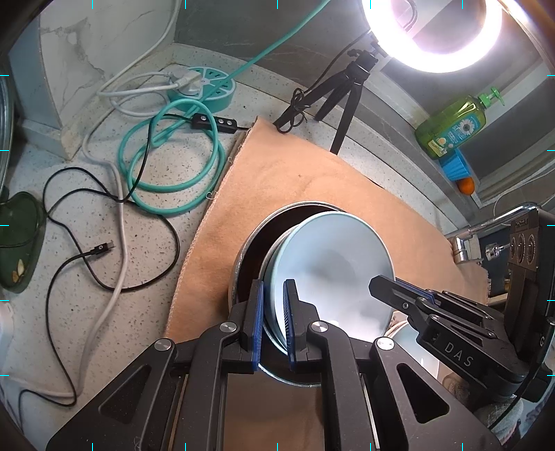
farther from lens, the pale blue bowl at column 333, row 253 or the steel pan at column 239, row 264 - The pale blue bowl
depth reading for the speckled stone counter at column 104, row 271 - 172 millimetres
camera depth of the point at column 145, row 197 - 217 millimetres
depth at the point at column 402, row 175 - 461 millimetres
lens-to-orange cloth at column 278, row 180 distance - 251 millimetres
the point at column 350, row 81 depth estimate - 225 millimetres
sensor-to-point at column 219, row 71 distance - 302 millimetres
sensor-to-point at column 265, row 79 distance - 339 millimetres
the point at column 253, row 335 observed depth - 75 millimetres
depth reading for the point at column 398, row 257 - 299 millimetres
